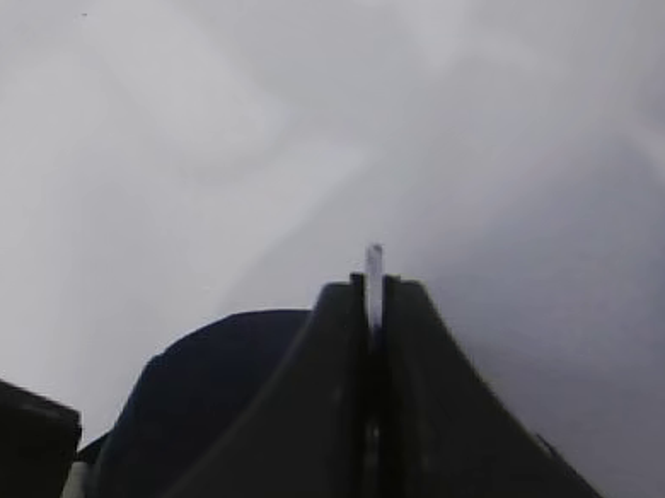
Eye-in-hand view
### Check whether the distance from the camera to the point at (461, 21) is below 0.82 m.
yes

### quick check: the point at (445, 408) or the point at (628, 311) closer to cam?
the point at (445, 408)

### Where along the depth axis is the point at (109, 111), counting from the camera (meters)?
approx. 0.476 m

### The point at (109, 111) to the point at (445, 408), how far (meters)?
approx. 0.424 m

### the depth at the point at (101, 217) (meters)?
approx. 0.453 m

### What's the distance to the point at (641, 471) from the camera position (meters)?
approx. 0.292 m

